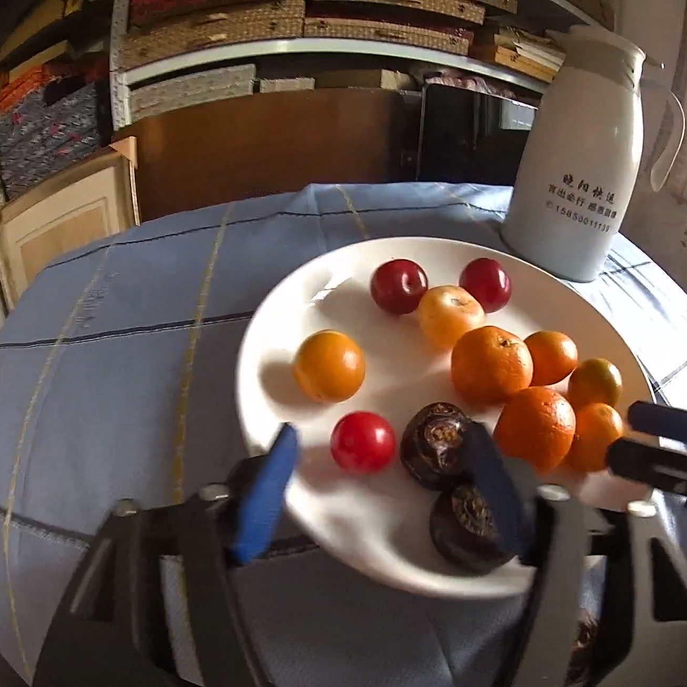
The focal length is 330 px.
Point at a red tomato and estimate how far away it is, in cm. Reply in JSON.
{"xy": [362, 444], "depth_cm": 12.2}
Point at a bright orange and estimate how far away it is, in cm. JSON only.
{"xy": [535, 428], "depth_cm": 12.4}
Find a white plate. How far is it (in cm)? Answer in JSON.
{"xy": [371, 521], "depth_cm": 12.1}
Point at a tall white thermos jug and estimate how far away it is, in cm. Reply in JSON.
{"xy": [579, 165], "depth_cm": 23.7}
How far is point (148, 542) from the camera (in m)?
0.054
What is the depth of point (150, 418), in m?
0.155
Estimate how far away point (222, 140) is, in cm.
69.1
